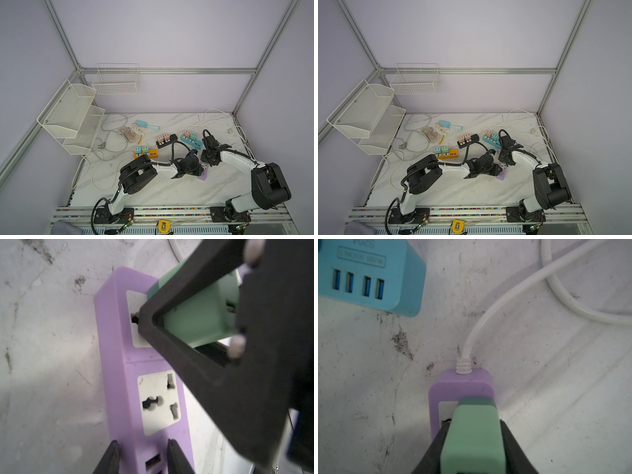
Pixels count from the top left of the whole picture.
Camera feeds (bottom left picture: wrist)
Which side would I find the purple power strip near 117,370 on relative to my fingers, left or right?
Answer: Left
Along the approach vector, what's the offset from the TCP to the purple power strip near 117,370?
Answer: 0.8 in
